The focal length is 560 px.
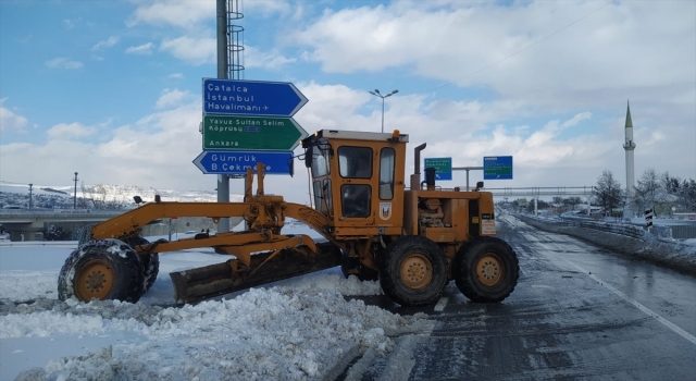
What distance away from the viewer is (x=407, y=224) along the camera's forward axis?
10.9 m

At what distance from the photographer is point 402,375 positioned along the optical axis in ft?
19.5

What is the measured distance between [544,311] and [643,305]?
200cm

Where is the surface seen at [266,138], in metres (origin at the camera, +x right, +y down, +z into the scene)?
(-1.92, -1.22, 13.36)

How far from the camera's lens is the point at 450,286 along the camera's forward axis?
41.6 feet

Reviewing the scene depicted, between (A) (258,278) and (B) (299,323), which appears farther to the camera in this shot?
(A) (258,278)

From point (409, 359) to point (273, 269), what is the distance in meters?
4.29

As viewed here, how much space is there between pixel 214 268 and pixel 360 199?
289 cm

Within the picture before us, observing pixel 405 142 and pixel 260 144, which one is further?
pixel 260 144

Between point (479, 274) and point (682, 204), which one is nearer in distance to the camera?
point (479, 274)

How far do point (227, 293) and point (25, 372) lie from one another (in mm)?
5537

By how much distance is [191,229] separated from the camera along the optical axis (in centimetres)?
3444

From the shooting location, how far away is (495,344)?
7.27m

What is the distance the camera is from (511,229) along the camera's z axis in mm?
51906

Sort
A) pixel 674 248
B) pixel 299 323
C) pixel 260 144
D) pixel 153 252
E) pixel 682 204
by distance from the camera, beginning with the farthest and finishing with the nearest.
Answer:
1. pixel 682 204
2. pixel 674 248
3. pixel 260 144
4. pixel 153 252
5. pixel 299 323

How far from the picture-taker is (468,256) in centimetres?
1059

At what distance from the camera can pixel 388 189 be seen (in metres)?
10.6

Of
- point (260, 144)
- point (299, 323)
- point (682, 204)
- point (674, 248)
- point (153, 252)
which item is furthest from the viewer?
point (682, 204)

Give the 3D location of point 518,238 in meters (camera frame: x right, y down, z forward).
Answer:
(10.48, 2.98, 34.72)

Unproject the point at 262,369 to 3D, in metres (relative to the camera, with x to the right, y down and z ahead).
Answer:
(-0.80, 1.68, 5.29)

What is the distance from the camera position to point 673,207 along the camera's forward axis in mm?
72125

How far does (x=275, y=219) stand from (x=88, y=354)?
5460mm

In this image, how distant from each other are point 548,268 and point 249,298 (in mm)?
11102
